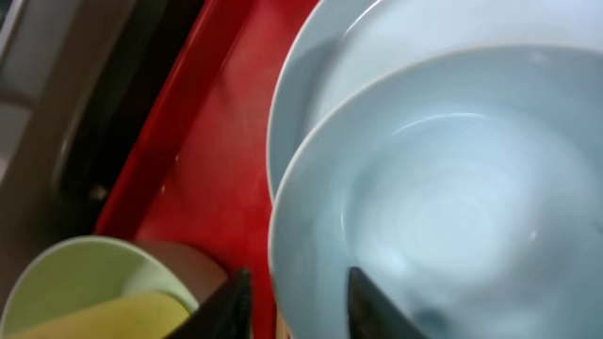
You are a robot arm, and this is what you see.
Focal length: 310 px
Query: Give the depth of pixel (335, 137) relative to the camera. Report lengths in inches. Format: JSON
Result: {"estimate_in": 4.4}
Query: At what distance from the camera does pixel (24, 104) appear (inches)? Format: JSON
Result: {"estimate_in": 4.8}
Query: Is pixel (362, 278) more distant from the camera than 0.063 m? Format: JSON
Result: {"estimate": true}
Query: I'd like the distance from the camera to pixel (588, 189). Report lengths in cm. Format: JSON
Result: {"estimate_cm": 11.1}
